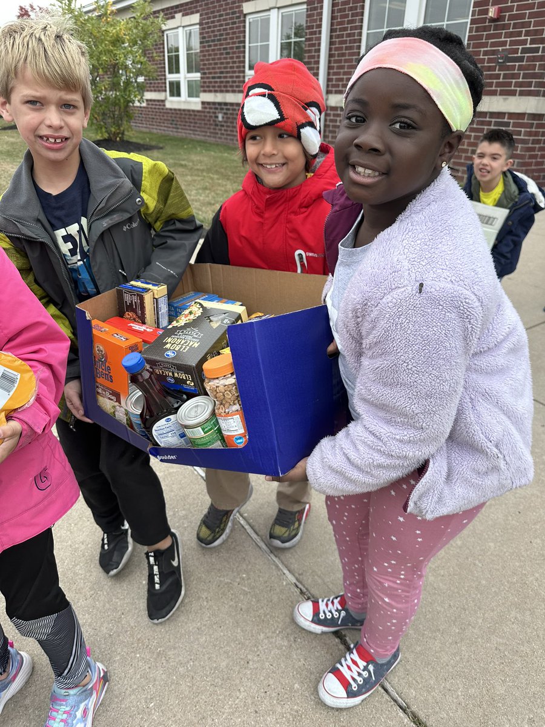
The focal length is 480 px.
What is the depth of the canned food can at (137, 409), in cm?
138.0
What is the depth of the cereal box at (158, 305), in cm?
161.5
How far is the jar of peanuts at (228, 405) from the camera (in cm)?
119.6
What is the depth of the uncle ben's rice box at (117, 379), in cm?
142.5
